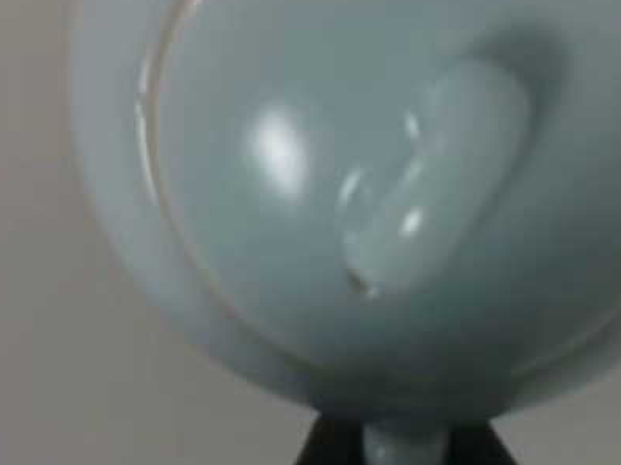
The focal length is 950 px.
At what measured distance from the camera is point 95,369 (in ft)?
0.987

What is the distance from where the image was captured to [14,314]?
0.984 feet

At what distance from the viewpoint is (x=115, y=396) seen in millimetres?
302

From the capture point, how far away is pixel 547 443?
28.3cm

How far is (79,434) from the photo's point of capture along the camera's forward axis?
12.03 inches
